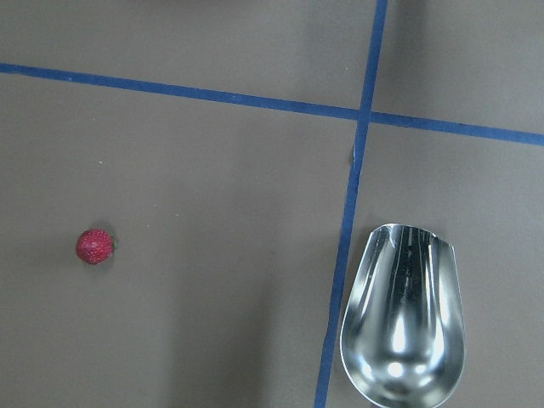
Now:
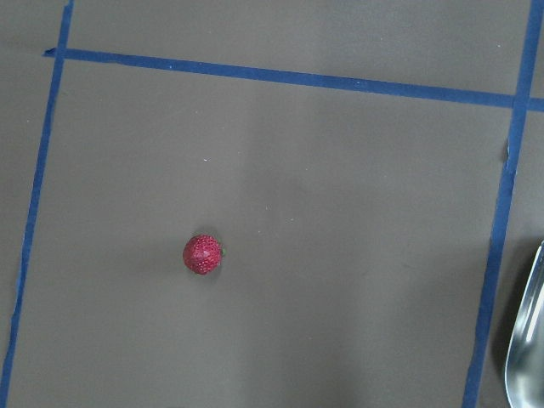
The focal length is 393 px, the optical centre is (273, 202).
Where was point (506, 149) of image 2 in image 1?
[352, 154]
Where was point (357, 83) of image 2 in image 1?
[233, 97]
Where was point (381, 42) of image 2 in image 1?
[253, 62]
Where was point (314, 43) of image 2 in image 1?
[197, 62]
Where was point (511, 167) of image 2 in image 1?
[356, 169]
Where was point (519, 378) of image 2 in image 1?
[361, 345]
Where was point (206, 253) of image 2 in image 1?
[94, 244]
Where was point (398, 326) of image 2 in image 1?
[266, 306]
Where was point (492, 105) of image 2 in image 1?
[342, 118]
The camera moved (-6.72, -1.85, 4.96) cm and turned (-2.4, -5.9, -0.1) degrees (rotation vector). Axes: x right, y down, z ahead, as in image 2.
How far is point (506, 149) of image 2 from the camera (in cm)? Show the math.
Match in image 1: (352, 154)
Lens distortion: small
With the camera's turn undone = (352, 154) rotated by (2.4, 5.9, 0.1) degrees = (396, 136)
Shift in x = 396 - 506 = -110 px
Pixels from centre = 396 - 273 = 123 px
Depth = (focal length * move right - pixels from centre * move ahead) / shift = (393 * (-6.72) - 123 * 4.96) / (-110) = (-2640.96 - 610.08) / (-110) = -3251.04 / (-110) = 29.6 cm
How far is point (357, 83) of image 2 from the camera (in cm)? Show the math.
Match in image 1: (233, 97)
Lens distortion: small
With the camera's turn undone = (233, 97) rotated by (2.4, 5.9, 0.1) degrees = (274, 80)
Shift in x = 274 - 357 = -83 px
Pixels from centre = 274 - 273 = 1 px
Depth = (focal length * move right - pixels from centre * move ahead) / shift = (393 * (-6.72) - 1 * 4.96) / (-83) = (-2640.96 - 4.96) / (-83) = -2645.92 / (-83) = 31.9 cm
